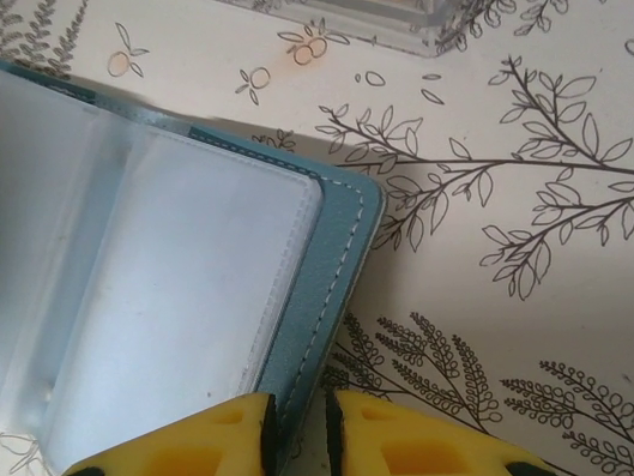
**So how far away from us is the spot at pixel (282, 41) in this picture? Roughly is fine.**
12 cm

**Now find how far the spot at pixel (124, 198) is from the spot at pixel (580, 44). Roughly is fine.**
11 cm

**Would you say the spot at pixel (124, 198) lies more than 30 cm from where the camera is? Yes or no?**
no

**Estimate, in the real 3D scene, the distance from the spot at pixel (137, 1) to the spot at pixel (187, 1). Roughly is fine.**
2 cm

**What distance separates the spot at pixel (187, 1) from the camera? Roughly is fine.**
13 cm

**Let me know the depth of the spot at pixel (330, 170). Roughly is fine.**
9 cm

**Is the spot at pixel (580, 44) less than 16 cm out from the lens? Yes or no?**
yes

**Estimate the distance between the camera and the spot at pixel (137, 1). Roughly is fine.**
14 cm

